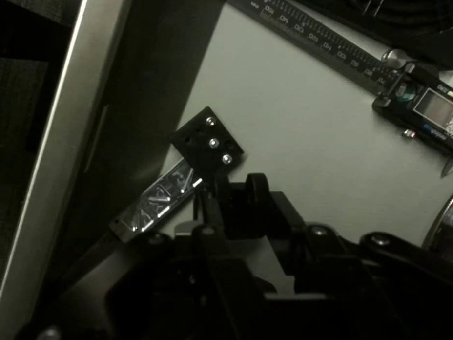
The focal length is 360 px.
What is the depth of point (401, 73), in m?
0.209
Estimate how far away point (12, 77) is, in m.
1.002
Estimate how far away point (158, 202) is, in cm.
22.4
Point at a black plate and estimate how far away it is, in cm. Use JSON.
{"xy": [206, 139], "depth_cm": 21.1}
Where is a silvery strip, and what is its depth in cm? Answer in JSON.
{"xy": [157, 201], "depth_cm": 22.4}
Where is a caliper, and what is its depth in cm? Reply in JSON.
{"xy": [405, 95], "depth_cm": 20.9}
